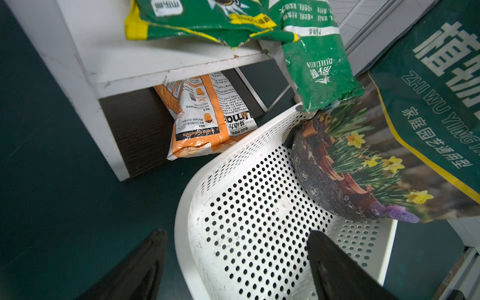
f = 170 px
To land on the green bag seen at (229, 22), should the white perforated basket seen at (247, 218) move up or down on screen?
Answer: Up.
Is the tool center point of the end effector to the left of the white perforated basket seen at (247, 218)? Answer yes or no.
Answer: Yes.
The green bag seen at (229, 22) is the goal; which way does the white perforated basket seen at (247, 218) move relative to the camera: farther or closer?
Answer: Closer.
